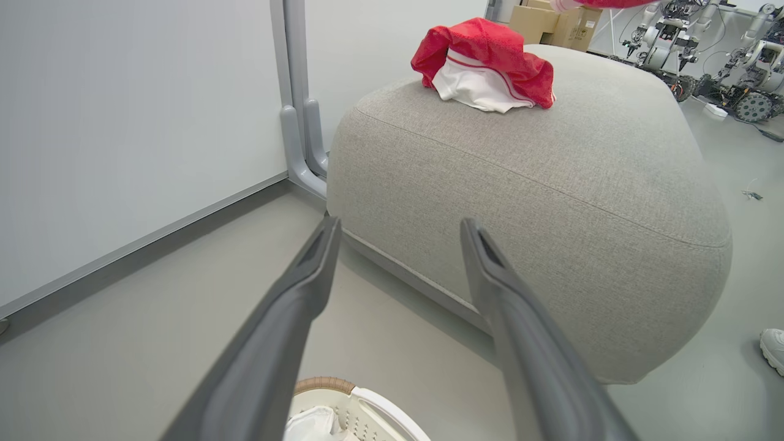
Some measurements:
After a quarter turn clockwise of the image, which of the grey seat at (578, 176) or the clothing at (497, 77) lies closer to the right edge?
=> the clothing
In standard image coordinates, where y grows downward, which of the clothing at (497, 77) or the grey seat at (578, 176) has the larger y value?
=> the grey seat
